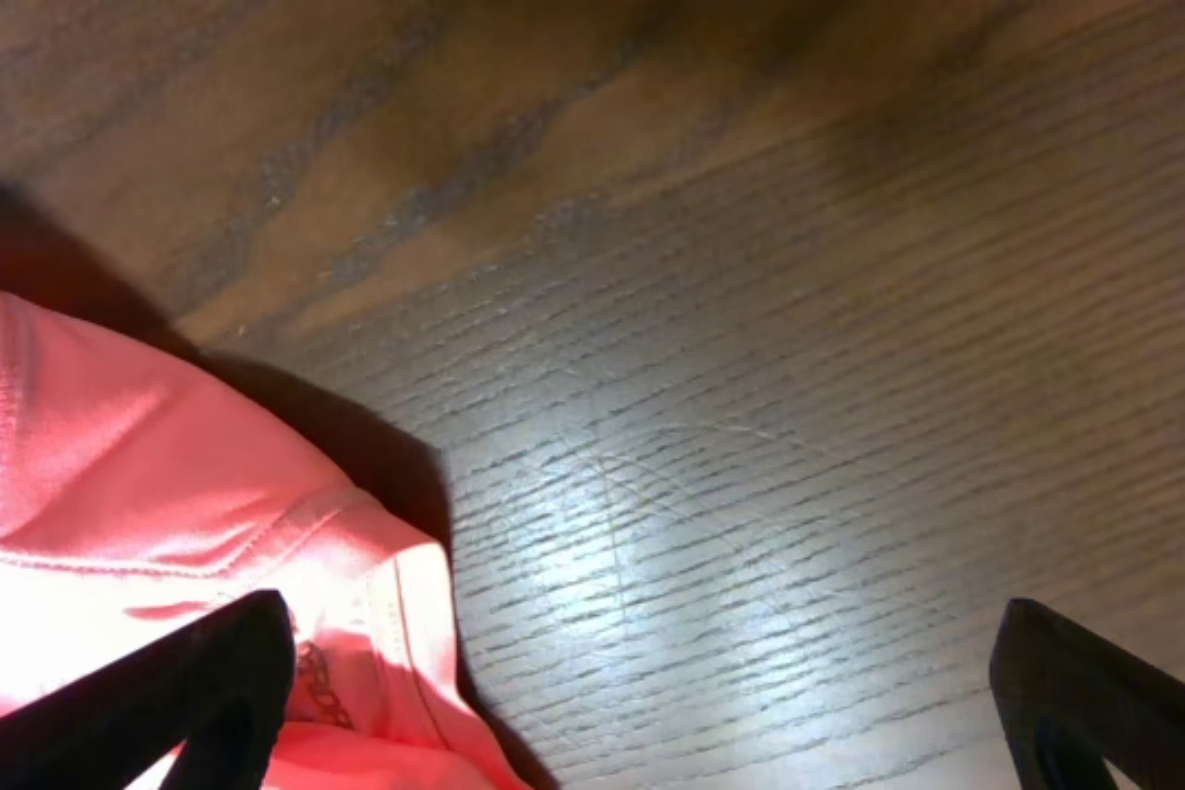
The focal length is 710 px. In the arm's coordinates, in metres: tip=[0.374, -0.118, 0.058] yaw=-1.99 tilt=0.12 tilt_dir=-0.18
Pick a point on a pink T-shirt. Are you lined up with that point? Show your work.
Pink T-shirt: pixel (143, 501)
Spot straight below the gripper: (651, 454)
Offset right in the picture ~ -0.098 m
Offset up in the picture ~ -0.001 m
Picture right, in the arm's axes = (cos(yaw), sin(yaw)) = (cos(-1.99), sin(-1.99)) = (-0.407, -0.913)
Picture up, in the arm's axes = (-sin(yaw), cos(yaw)) = (0.913, -0.407)
Move = offset right * picture right + offset up * picture up = -0.098 * (-0.407, -0.913) + (-0.001) * (0.913, -0.407) = (0.039, 0.090) m
Goal = tip + move = (0.374, -0.118) + (0.039, 0.090) = (0.413, -0.028) m
Length of the move = sqrt(0.039**2 + 0.090**2) = 0.098 m
Lined up (within 0.02 m)? 0.098 >= 0.02, so no
